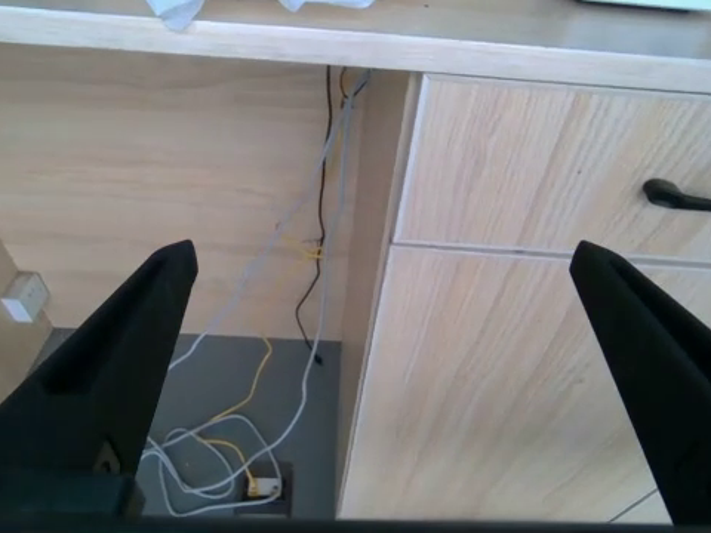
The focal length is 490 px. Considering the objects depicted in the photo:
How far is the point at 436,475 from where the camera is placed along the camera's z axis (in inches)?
26.49

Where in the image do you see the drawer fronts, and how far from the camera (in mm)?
(590, 163), 314 mm

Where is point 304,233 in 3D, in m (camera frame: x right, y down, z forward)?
(-0.101, -0.065, 1.012)

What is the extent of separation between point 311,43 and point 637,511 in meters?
0.834

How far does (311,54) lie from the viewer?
0.265 meters

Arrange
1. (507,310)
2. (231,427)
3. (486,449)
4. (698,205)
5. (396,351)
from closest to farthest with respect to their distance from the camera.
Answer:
(698,205), (507,310), (396,351), (486,449), (231,427)

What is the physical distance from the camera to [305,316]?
1.186 m

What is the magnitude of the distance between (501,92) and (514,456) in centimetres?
49.5

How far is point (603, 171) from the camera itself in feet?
1.041

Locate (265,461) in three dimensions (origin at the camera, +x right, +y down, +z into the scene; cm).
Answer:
(-18.8, 41.3, 105.6)

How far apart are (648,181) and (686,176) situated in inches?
0.91

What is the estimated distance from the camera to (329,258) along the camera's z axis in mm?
1050

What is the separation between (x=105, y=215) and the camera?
0.999m

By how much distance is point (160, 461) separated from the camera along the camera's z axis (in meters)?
1.046

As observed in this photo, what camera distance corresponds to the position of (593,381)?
495 mm

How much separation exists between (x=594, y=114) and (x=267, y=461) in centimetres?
97.0

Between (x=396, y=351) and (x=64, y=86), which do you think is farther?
(x=64, y=86)

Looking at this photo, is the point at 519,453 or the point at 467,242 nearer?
the point at 467,242
